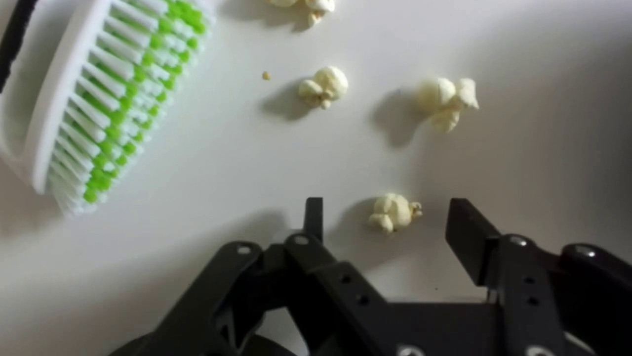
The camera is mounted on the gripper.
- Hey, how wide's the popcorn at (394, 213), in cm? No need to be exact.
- I'd put it at 2 centimetres.
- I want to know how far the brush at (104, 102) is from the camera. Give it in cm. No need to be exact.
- Close to 13 centimetres.
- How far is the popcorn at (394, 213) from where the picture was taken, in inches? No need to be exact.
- The camera is 7 inches from the popcorn at (394, 213).
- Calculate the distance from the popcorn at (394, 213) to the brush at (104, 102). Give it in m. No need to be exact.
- That's roughly 0.13 metres.
